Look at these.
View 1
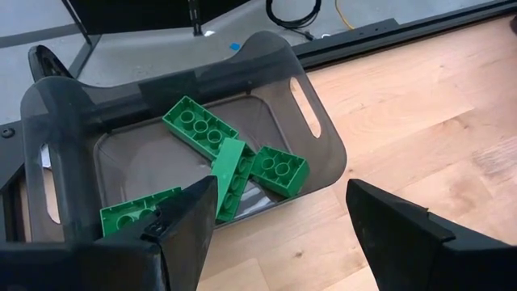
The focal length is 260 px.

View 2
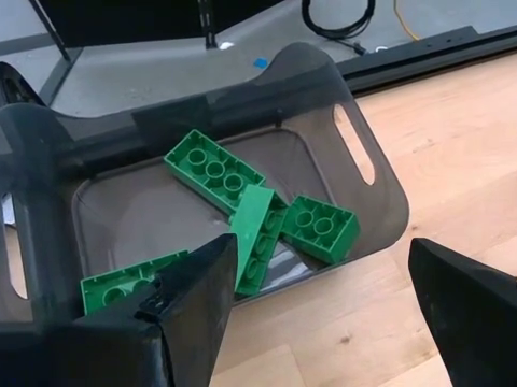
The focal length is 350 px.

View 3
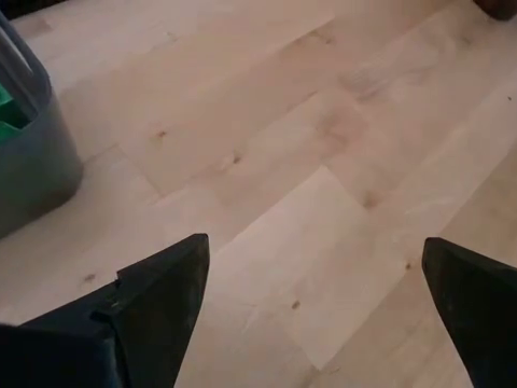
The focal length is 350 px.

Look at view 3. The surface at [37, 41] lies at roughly 246 millimetres from the camera.
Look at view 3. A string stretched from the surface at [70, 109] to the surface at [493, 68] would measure 367 millimetres.
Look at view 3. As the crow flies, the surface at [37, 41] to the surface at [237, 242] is 191 millimetres.
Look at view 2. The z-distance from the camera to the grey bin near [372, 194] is 209 millimetres.
